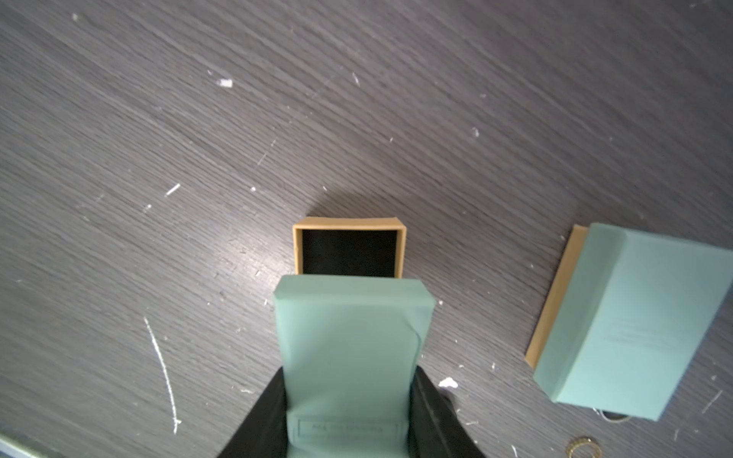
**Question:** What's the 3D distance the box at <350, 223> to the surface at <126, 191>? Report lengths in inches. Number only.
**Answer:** 4.7

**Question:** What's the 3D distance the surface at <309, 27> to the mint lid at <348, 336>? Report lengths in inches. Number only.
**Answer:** 4.9

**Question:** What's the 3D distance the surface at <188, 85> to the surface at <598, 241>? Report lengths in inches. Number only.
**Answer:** 7.9

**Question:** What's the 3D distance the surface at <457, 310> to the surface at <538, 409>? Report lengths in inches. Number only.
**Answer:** 3.1

